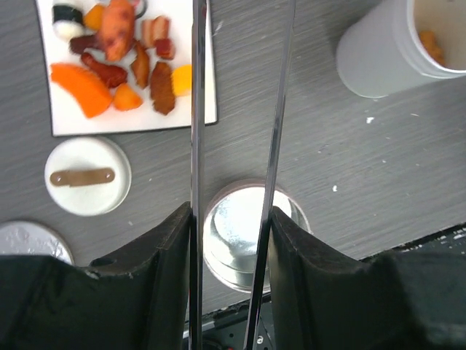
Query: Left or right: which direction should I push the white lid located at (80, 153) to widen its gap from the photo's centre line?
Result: left
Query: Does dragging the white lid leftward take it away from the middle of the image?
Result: yes
